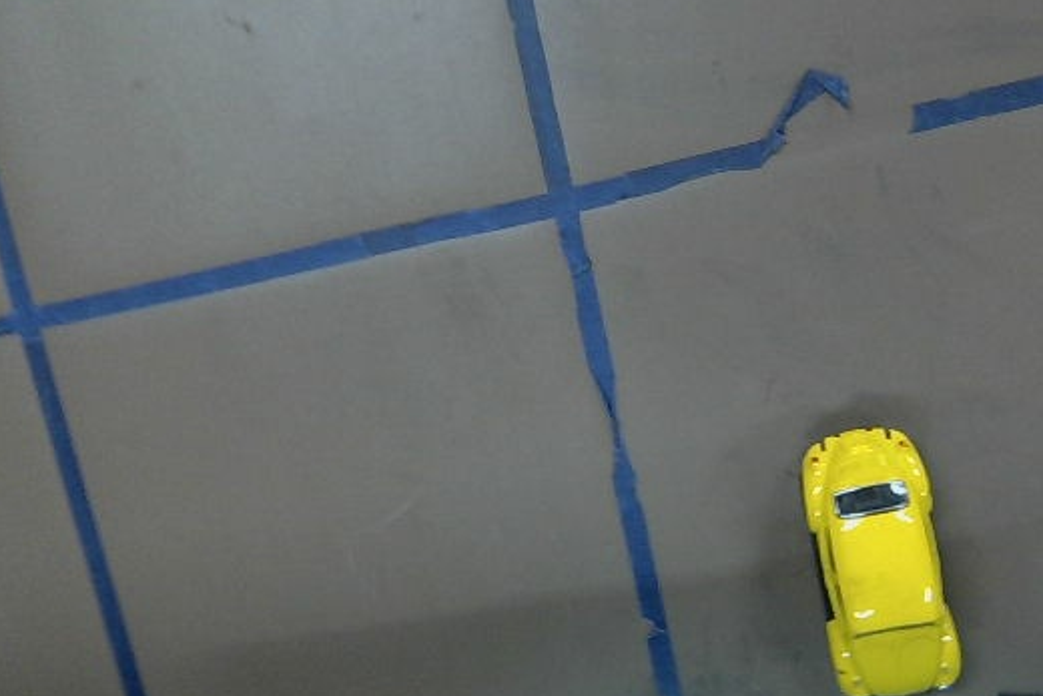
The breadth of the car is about 0.044 meters.
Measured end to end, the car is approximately 0.101 meters.
